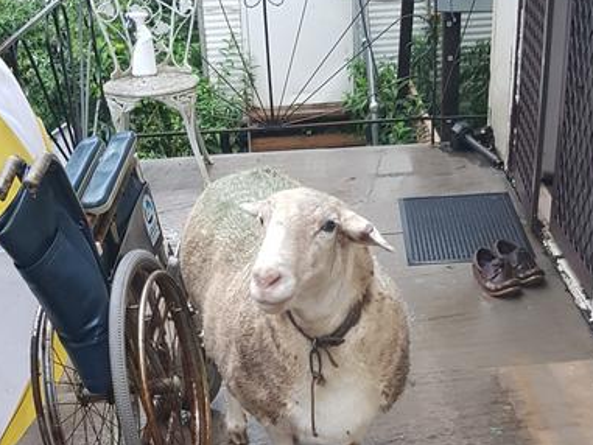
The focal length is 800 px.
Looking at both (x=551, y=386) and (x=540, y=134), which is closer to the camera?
(x=551, y=386)

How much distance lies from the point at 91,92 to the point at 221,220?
4.40 m

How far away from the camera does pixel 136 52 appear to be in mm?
5267

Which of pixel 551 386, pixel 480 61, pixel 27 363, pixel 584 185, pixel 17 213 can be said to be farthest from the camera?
pixel 480 61

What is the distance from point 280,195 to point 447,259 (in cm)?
227

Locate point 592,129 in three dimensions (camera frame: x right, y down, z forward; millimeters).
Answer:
(1371, -430, 3693)

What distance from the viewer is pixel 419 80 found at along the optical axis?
7.84 m

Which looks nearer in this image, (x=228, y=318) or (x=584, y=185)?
(x=228, y=318)

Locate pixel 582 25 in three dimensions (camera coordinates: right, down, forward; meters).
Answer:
(1.38, -0.95, 3.82)

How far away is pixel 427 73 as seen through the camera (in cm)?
761

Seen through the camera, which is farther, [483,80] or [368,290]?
[483,80]

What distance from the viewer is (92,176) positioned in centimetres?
275

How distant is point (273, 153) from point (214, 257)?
119 inches

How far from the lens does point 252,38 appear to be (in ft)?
26.8

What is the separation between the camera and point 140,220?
3019mm

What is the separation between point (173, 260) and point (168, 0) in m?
4.16

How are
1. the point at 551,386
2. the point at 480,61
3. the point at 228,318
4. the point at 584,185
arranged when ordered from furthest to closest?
1. the point at 480,61
2. the point at 584,185
3. the point at 551,386
4. the point at 228,318

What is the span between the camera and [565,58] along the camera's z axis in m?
3.99

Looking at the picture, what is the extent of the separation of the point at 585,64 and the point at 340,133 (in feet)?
15.4

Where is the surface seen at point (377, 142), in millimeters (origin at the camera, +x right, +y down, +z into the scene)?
(721, -714, 7092)

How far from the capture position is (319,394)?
94.4 inches

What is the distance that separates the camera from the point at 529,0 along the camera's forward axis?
4.60 metres

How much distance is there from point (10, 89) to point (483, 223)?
3130 millimetres
